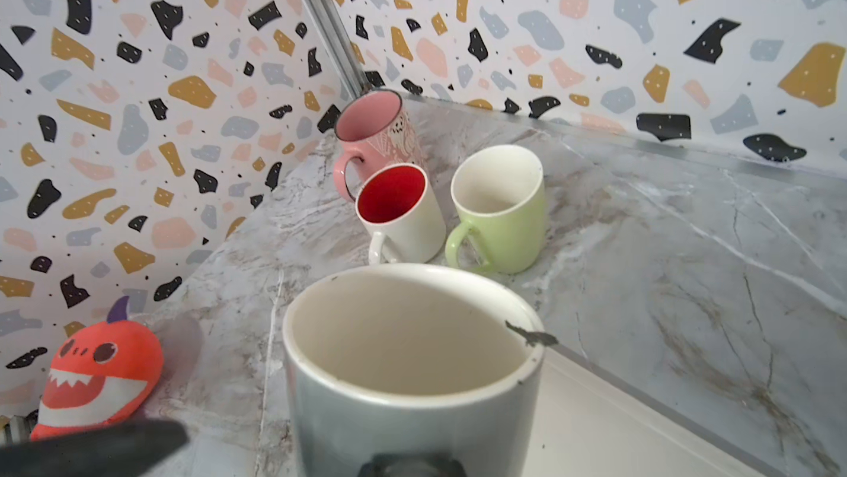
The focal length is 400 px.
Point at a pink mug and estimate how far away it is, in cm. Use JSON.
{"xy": [382, 133], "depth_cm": 43.6}
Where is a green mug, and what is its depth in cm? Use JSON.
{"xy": [496, 182], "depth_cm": 39.0}
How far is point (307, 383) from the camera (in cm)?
10.0
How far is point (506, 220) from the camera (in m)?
0.339
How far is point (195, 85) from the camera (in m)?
0.596
